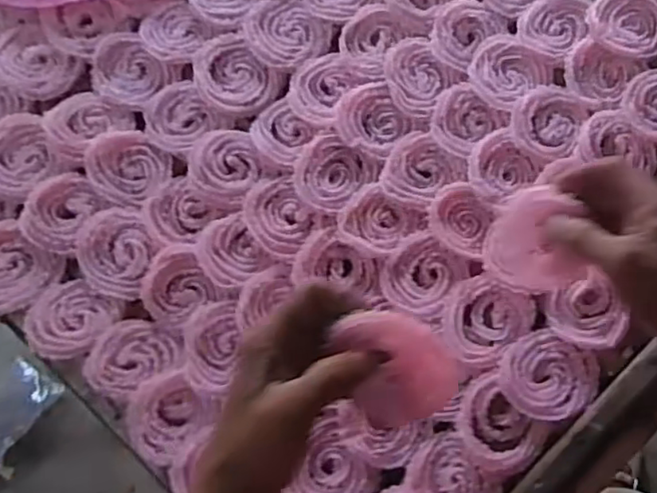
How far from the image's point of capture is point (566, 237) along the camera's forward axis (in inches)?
15.36

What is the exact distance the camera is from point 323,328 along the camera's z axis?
0.367 metres

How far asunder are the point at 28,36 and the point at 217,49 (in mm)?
175

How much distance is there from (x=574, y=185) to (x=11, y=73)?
0.526 meters

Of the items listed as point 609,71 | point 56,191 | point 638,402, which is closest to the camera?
point 638,402

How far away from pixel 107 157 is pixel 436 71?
30.3cm

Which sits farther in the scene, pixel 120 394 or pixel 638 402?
pixel 120 394

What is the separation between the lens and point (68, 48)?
0.667m

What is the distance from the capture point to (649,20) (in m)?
0.536

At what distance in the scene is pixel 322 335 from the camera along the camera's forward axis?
36.8 cm

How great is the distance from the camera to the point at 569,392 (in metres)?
0.473

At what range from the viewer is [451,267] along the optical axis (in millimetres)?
533

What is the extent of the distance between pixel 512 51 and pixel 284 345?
376 millimetres

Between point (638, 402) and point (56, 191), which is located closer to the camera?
point (638, 402)

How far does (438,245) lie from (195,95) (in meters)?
0.267

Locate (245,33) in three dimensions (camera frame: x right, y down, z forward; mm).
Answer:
(-68, -198, 640)

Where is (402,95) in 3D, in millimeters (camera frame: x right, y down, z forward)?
(72, -137, 583)

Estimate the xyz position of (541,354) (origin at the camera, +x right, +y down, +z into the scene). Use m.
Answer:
(0.175, 0.089, 0.485)

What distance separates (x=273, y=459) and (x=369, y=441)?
0.189 meters

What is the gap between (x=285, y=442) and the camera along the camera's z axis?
335 millimetres

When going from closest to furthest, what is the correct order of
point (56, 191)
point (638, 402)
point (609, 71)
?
point (638, 402)
point (609, 71)
point (56, 191)

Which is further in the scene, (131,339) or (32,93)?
(32,93)

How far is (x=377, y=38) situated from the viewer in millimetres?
610
